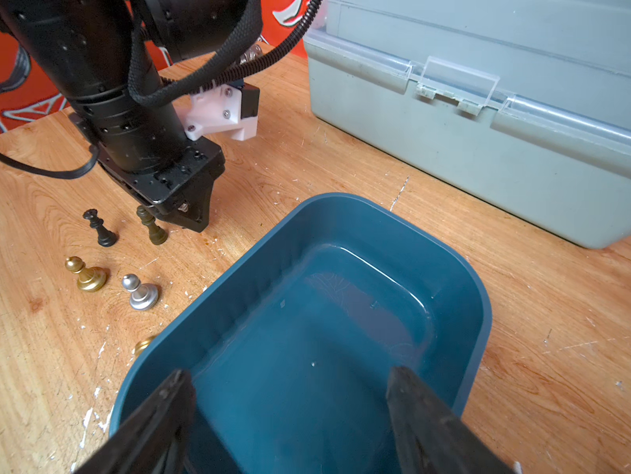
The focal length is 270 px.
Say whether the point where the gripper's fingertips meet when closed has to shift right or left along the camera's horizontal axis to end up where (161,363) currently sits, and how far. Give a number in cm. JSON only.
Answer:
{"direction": "left", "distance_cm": 9.5}

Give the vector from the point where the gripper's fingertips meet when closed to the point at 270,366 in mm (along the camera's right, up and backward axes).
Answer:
(-30, -53, -127)

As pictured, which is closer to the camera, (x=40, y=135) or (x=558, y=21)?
(x=558, y=21)

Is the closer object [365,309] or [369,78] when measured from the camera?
[365,309]

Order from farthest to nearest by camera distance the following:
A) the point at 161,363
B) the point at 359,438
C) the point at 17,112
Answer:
the point at 17,112, the point at 359,438, the point at 161,363

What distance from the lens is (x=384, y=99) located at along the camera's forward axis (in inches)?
13.36

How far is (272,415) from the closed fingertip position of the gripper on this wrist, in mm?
135

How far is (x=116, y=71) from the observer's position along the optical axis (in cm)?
13.4

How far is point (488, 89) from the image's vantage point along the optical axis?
0.268 m

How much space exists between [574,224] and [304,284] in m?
0.290

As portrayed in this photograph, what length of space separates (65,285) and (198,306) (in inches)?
7.32

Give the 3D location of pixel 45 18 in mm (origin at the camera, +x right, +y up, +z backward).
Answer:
(-125, 94, -108)

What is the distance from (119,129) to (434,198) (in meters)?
0.342

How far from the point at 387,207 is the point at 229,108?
0.216 metres

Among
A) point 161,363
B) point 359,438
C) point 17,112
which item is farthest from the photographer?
point 17,112

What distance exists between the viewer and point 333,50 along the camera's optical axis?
33.7 centimetres

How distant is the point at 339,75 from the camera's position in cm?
35.8

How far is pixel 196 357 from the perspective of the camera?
8.13 inches

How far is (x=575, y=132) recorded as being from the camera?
248 mm

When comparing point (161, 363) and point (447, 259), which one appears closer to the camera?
point (161, 363)

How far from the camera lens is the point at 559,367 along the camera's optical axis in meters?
0.248

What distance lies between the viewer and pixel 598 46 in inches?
9.13

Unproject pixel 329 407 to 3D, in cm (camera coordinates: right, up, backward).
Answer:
(1.0, -12.3, -21.0)

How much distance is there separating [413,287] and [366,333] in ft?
0.216

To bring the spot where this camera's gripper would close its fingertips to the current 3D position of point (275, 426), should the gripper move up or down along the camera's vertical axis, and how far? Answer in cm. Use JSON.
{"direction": "down", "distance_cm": 8.4}

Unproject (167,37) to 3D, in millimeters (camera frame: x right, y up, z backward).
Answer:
(-84, 105, -140)

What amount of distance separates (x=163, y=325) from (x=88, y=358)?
0.063 meters
